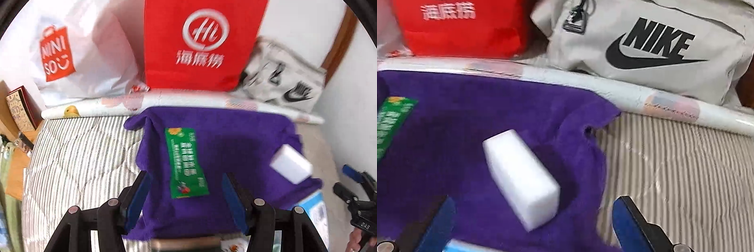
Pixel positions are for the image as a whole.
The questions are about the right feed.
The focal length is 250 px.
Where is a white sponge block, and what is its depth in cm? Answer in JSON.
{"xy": [523, 177], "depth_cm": 20.2}
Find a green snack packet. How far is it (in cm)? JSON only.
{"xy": [382, 132], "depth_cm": 29.5}
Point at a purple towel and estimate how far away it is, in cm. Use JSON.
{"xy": [465, 116], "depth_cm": 31.5}
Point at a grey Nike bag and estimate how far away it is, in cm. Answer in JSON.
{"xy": [646, 27], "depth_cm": 27.0}
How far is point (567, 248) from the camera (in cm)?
17.6
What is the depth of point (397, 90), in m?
0.340
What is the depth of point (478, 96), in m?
0.320
